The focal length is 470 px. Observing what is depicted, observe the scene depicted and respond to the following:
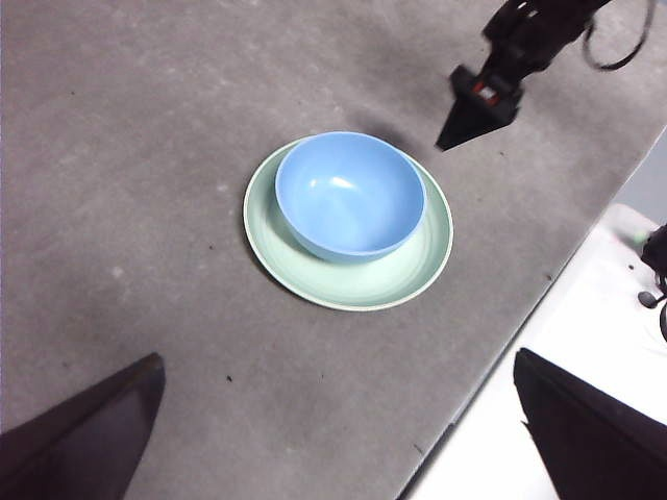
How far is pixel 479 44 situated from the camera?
648mm

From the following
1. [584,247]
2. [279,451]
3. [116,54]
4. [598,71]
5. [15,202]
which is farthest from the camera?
[598,71]

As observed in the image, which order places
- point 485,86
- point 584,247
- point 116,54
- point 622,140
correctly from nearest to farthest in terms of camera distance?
point 485,86, point 584,247, point 116,54, point 622,140

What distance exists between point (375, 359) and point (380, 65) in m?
0.381

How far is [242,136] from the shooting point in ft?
1.658

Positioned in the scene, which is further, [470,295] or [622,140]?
[622,140]

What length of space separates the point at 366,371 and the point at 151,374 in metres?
0.297

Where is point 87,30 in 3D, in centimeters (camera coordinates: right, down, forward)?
(-29.5, -25.5, 55.0)

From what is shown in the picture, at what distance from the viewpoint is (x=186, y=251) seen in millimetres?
427

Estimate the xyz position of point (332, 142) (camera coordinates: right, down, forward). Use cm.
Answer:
(-0.8, -10.3, 45.0)

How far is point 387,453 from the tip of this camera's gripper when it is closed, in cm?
27.5

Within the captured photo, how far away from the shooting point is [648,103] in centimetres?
63.8

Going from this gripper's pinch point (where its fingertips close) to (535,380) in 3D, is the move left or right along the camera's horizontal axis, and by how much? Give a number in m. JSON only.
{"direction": "right", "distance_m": 0.043}

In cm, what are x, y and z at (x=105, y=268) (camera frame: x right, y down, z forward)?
(-20.2, 1.5, 40.8)

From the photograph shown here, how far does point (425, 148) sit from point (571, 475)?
473mm

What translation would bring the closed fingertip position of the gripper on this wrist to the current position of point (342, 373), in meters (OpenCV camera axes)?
(0.000, 0.072, 0.268)

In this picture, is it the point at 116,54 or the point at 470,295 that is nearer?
the point at 470,295

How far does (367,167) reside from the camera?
18.34 inches

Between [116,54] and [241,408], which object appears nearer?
[241,408]

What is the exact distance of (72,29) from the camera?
1.796 ft

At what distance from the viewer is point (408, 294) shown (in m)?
0.419

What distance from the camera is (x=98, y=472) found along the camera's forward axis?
94mm

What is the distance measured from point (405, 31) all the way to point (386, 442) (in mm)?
520

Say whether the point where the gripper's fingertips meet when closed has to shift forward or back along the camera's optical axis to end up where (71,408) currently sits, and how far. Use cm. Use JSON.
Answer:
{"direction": "back", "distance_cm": 3.1}

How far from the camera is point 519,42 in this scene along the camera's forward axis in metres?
0.374

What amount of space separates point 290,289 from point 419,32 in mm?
429

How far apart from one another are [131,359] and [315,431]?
6.07 inches
